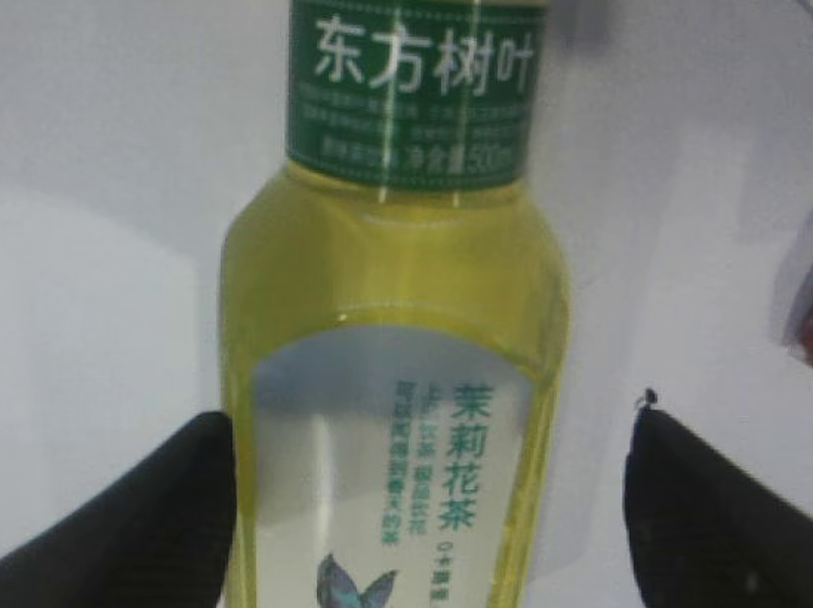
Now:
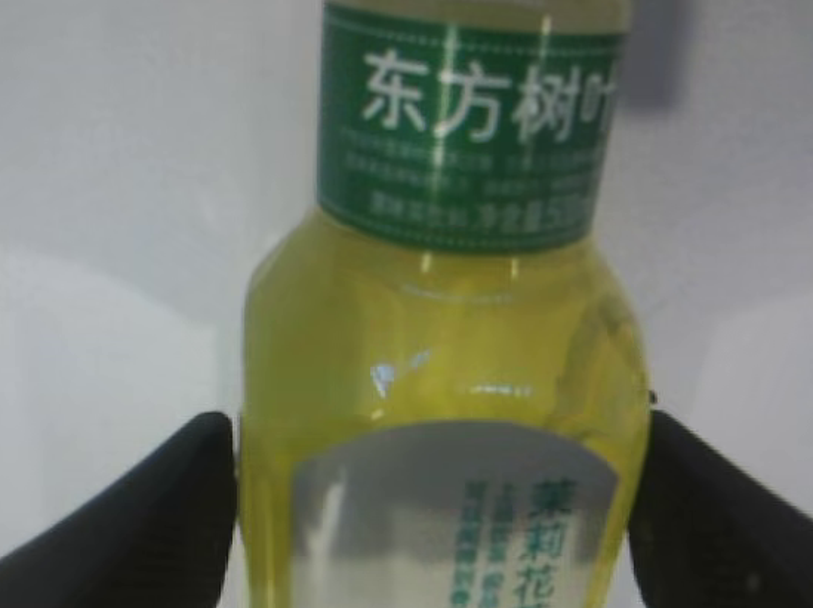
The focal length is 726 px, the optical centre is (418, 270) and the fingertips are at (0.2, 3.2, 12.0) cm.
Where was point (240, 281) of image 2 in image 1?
[218, 235]
